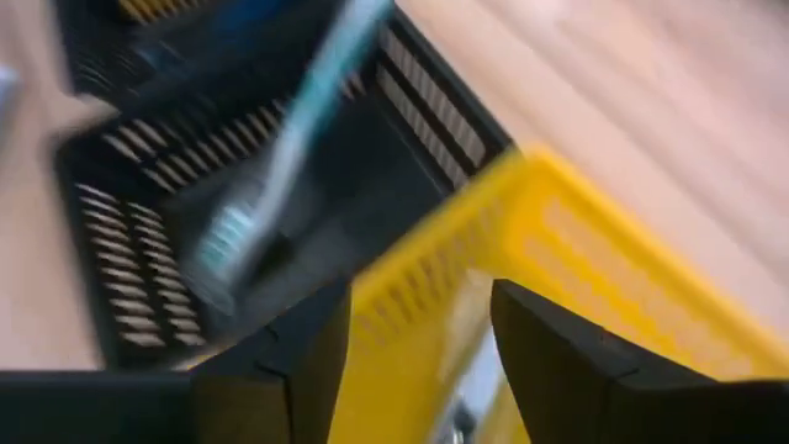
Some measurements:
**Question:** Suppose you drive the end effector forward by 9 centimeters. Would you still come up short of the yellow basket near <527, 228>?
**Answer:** No

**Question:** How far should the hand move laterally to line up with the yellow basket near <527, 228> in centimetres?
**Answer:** 4.0 centimeters to the right

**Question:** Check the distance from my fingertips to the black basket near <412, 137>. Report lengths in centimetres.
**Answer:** About 11.3 centimeters

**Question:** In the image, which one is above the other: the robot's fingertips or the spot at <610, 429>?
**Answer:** The robot's fingertips

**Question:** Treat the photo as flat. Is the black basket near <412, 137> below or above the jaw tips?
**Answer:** Above

